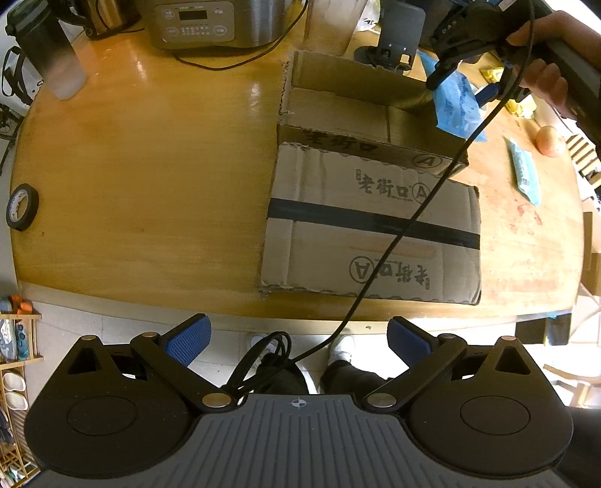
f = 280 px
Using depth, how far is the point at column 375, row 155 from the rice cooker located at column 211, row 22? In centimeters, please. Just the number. 28
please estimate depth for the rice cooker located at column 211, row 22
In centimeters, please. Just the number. 26
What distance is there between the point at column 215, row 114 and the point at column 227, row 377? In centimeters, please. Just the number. 90
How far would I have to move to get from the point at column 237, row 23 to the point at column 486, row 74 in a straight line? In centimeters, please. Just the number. 54
